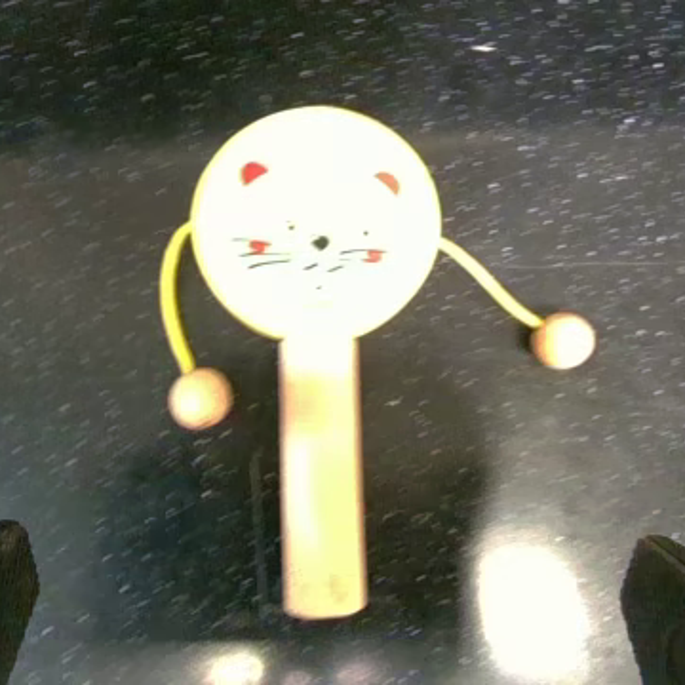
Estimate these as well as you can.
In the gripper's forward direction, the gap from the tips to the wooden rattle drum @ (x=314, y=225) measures 42 mm.
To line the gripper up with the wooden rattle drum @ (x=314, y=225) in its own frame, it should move 4 mm to the left and 38 mm up.
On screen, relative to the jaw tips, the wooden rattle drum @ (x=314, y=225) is higher.
